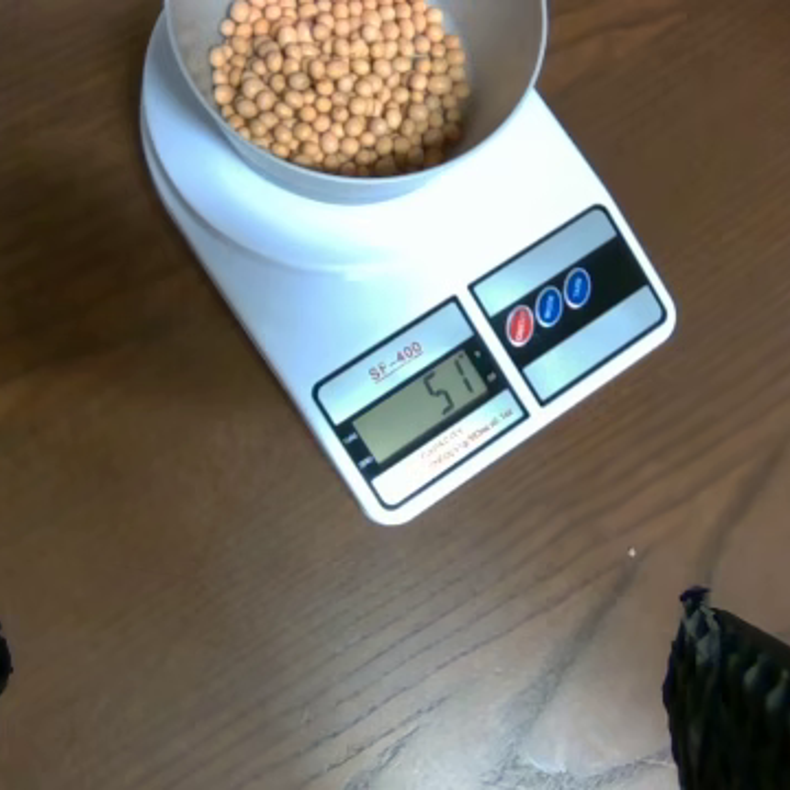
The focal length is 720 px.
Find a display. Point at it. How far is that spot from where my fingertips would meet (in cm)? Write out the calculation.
Where the fingertips would meet: at (334, 648), depth ~ 9.5 cm
Display: at (446, 387), depth ~ 27.2 cm
Forward = object depth - fingertip depth = 27.2 - 9.5 = 17.7 cm
Right of the fingertips ~ 4.1 cm
Down from the fingertips ~ -3.7 cm
Distance = sqrt(forward**2 + right**2 + down**2) = sqrt(17.7**2 + 4.1**2 + (-3.7)**2) = 18.5 cm
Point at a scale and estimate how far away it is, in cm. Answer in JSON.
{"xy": [446, 308], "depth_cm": 27.3}
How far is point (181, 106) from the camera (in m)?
0.251
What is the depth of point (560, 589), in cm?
28.3
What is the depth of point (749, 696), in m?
0.081
